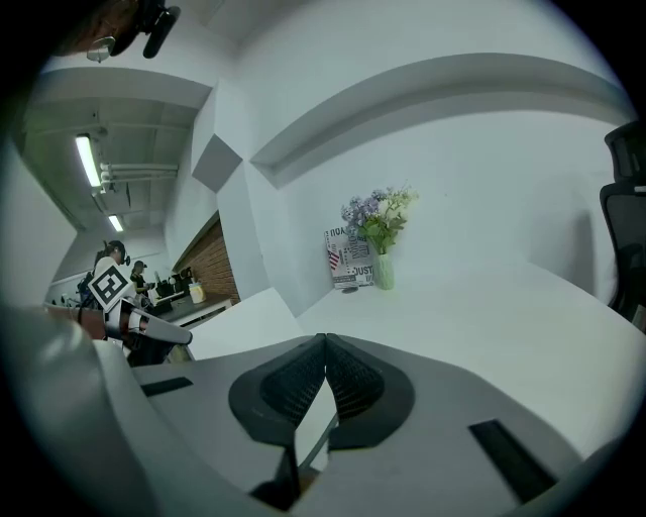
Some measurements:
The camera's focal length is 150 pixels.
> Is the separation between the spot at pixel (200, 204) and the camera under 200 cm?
Yes.
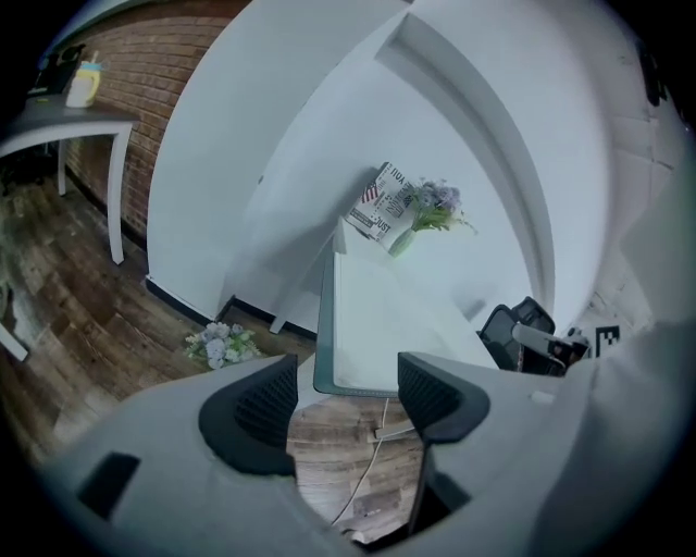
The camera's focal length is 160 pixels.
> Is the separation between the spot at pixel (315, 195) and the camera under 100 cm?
Yes.
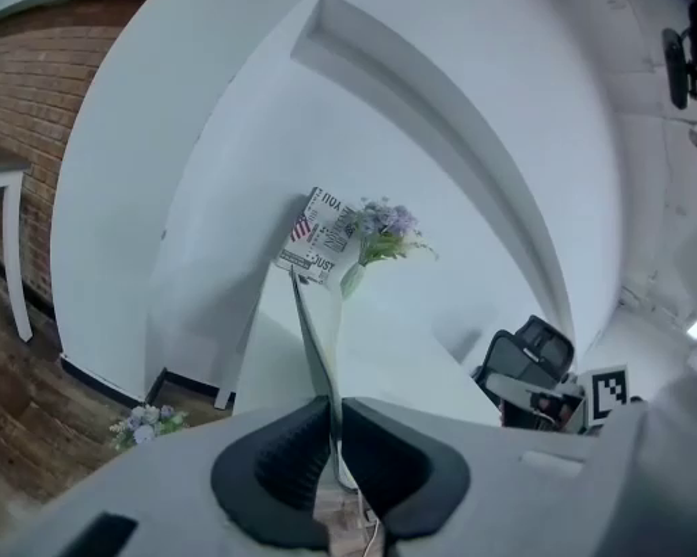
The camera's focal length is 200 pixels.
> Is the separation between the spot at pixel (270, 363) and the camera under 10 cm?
No.
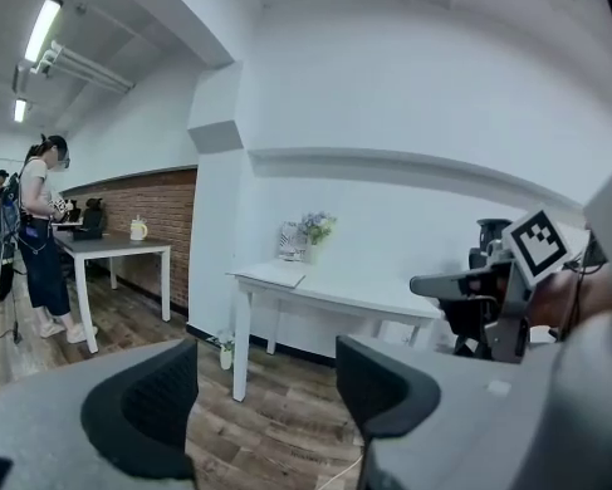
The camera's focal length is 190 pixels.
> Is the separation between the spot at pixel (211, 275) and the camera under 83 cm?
No.
